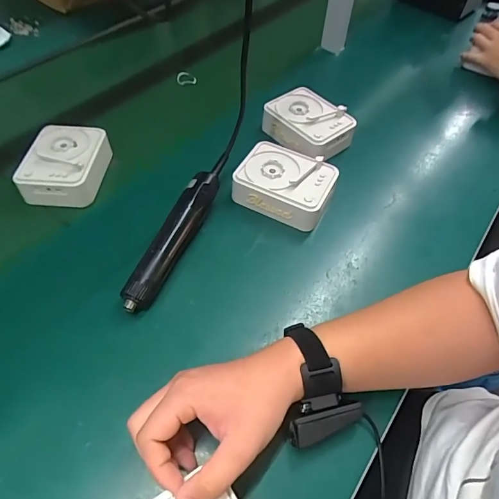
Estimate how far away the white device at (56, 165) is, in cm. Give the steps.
Opposite edges: (18, 165), (108, 165)
True size ≈ 13.2 cm
Size in the image = 108 - 18 = 90 px
Focal length ≈ 400 px
Distance from the camera = focal length · true size / size in the image = 400 · 13.2 / 90 = 58.7 cm
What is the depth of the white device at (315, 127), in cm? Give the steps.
Opposite edges: (265, 103), (350, 144)
True size ≈ 15.0 cm
Size in the image = √((350 - 265)² + (144 - 103)²) = 94 px
Distance from the camera = focal length · true size / size in the image = 400 · 15.0 / 94 = 63.8 cm
